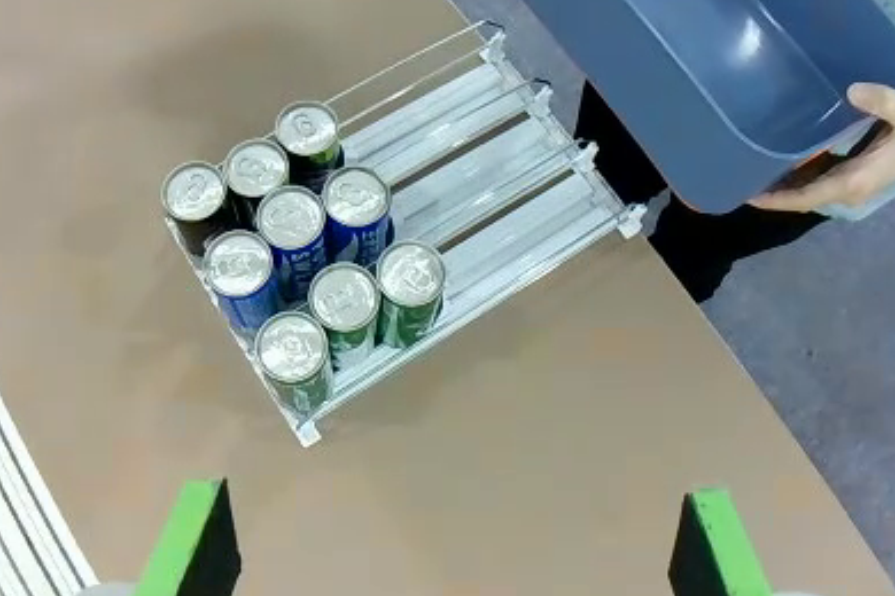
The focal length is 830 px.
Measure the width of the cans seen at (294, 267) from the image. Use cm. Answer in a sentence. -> To grasp the cans seen at (294, 267), the gripper must open about 4.1 cm.
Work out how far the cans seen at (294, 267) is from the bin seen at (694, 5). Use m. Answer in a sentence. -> Taking depth into account, the cans seen at (294, 267) and the bin seen at (694, 5) are 0.375 m apart.
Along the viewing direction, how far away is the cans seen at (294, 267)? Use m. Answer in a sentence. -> The estimated depth of the cans seen at (294, 267) from the camera is 0.618 m.
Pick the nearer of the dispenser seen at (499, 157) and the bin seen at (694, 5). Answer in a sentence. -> Between the bin seen at (694, 5) and the dispenser seen at (499, 157), the nearer to the camera turns out to be the bin.
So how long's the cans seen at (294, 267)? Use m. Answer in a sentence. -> The longest visible dimension of the cans seen at (294, 267) is 0.072 m.
